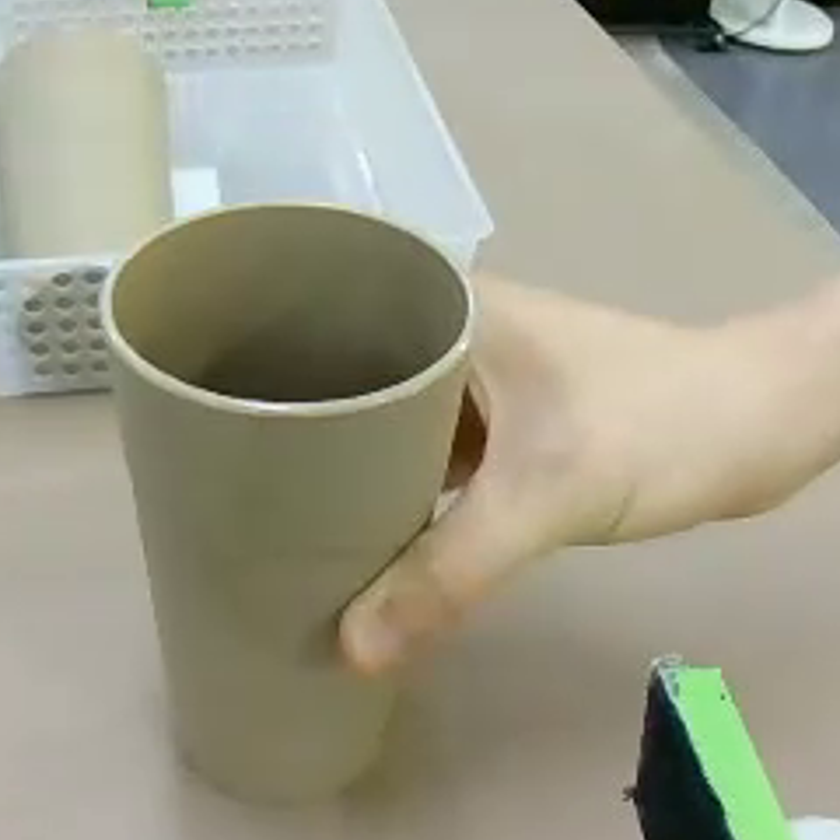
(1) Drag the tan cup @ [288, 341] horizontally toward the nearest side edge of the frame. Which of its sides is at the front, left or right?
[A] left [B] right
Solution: A
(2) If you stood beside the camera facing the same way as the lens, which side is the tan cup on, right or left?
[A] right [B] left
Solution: B
